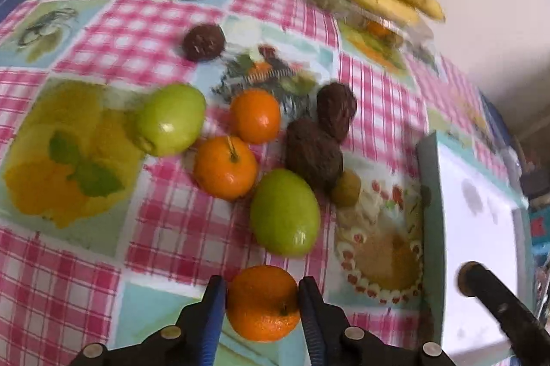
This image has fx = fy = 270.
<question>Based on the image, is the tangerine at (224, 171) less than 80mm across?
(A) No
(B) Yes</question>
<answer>B</answer>
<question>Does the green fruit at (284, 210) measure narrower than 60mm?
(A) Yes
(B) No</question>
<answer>A</answer>
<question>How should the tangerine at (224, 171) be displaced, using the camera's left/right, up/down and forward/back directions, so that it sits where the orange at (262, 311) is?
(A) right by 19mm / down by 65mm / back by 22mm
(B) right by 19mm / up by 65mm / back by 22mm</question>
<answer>A</answer>
